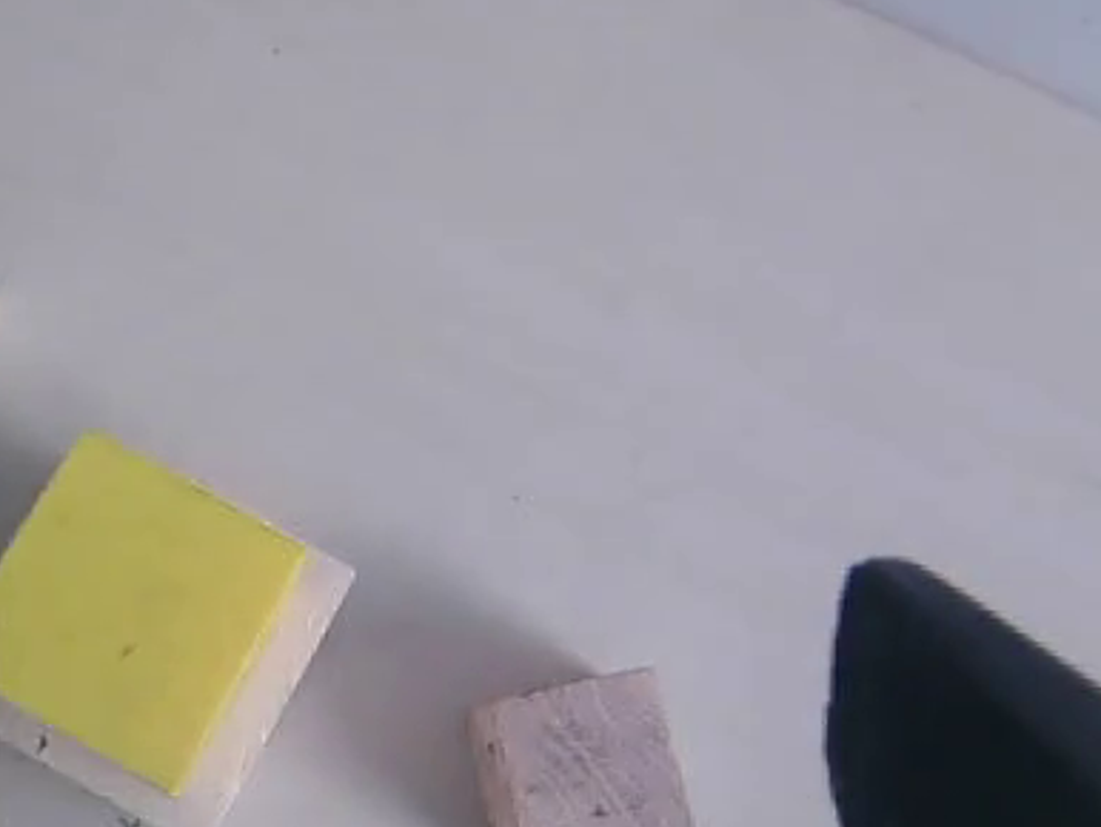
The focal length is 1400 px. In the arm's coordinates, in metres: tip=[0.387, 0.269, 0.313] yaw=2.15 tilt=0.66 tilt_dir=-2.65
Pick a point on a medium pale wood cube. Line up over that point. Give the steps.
Medium pale wood cube: at (583, 791)
Spot straight below the gripper: (293, 702)
Offset right in the image: about 0.081 m
Offset up in the image: about -0.023 m
Image right, in the arm's axes = (cos(yaw), sin(yaw)) = (cos(2.15), sin(2.15)) = (-0.547, 0.837)
Image up, in the arm's axes = (-sin(yaw), cos(yaw)) = (-0.837, -0.547)
Move = offset right * image right + offset up * image up = 0.081 * (-0.547, 0.837) + (-0.023) * (-0.837, -0.547) = (-0.025, 0.080) m
New position = tip + move = (0.387, 0.269) + (-0.025, 0.080) = (0.362, 0.349) m
Length of the move = sqrt((-0.025)^2 + 0.080^2) = 0.084 m
Lined up to begin with (within 0.02 m)? 0.084 >= 0.02, so no
